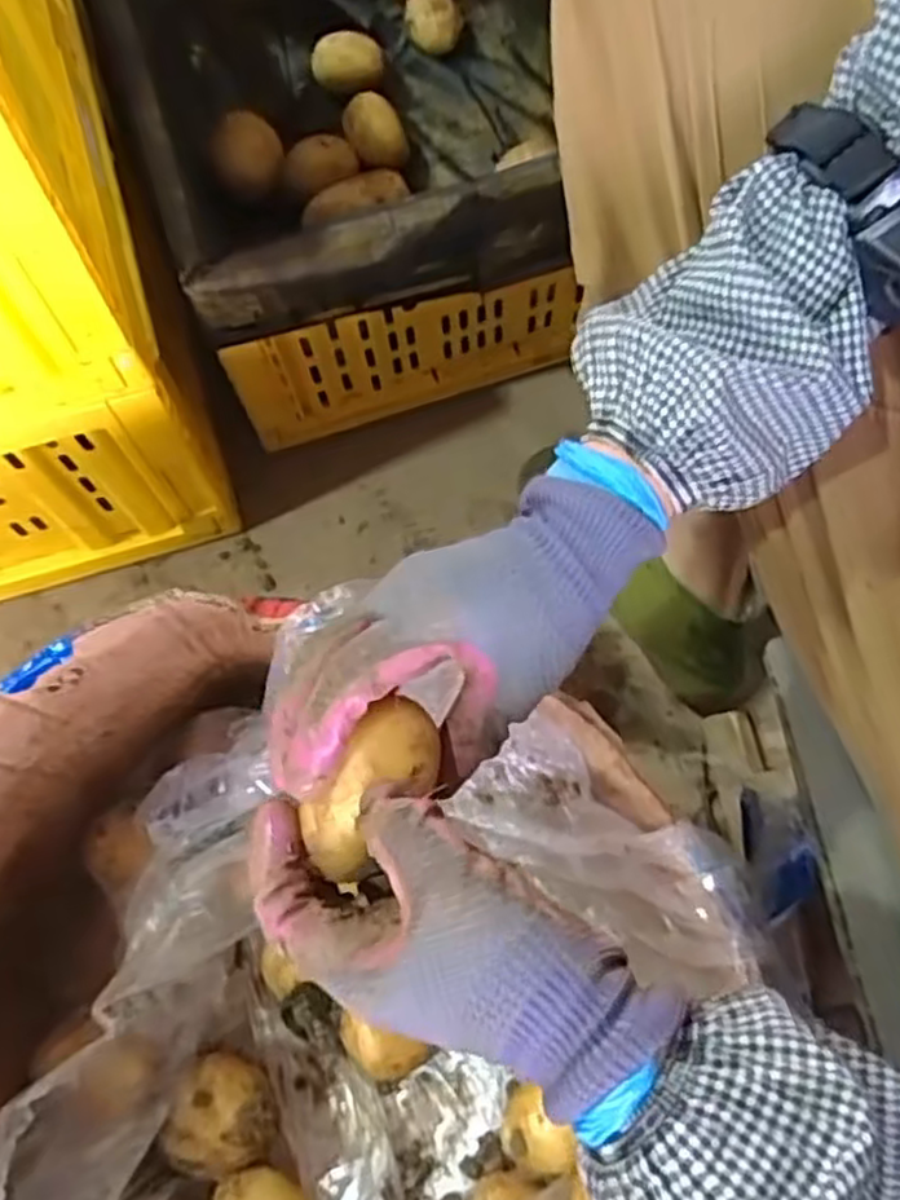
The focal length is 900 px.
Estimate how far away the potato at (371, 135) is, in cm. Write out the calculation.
Endpoints: (352, 97), (400, 169)
True size ≈ 8.3 cm
Size in pixels = √((400 - 352)² + (169 - 97)²) = 87 px
Depth = focal length · true size / size in pixels = 900 · 8.3 / 87 = 85.9 cm
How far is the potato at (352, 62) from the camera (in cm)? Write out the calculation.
Endpoints: (310, 62), (384, 62)
True size ≈ 7.5 cm
Size in pixels = 384 - 310 = 74 px
Depth = focal length · true size / size in pixels = 900 · 7.5 / 74 = 91.2 cm
